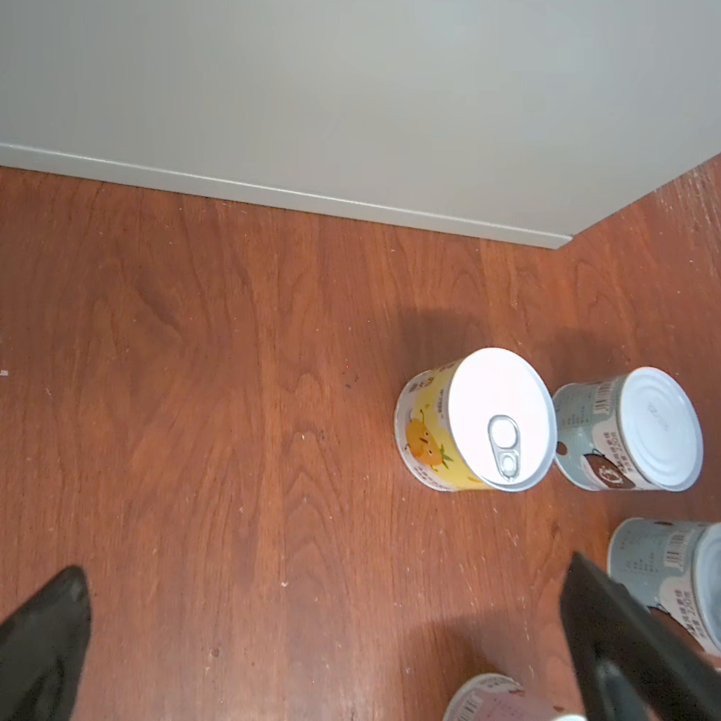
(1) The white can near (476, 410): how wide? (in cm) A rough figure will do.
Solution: Roughly 9 centimeters.
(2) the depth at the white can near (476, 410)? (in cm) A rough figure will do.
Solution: Around 27 centimeters.
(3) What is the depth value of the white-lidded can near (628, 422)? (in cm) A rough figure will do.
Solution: I'd say 31 centimeters.
